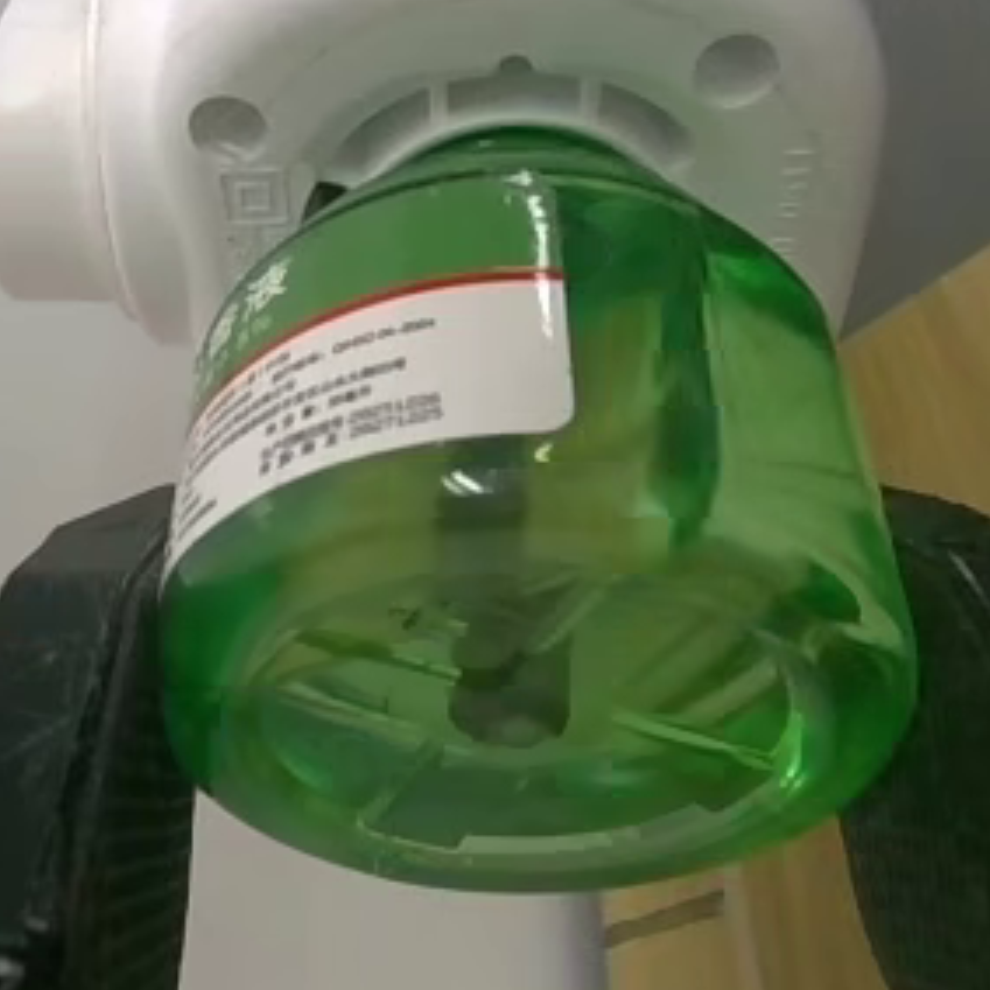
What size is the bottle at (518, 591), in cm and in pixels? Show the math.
True size ≈ 4.6 cm
Edge pixels: (411, 162), (592, 888)
Apparent size = sqrt((592 - 411)^2 + (888 - 162)^2) = 748 px
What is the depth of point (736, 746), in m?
0.076
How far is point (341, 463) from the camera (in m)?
0.068
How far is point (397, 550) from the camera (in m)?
0.067
